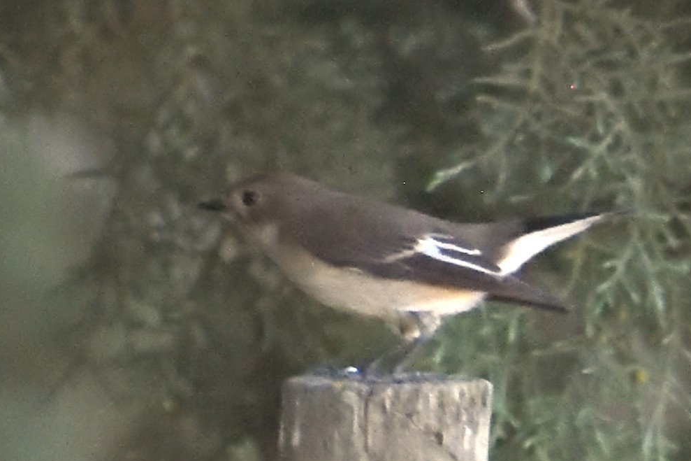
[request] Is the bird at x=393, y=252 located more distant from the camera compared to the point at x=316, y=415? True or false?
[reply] True.
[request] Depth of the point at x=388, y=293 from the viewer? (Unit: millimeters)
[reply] 486
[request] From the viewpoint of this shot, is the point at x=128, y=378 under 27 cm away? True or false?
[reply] False.
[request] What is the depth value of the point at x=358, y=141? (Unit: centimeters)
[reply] 55.1
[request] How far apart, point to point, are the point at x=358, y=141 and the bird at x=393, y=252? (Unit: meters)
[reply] 0.079
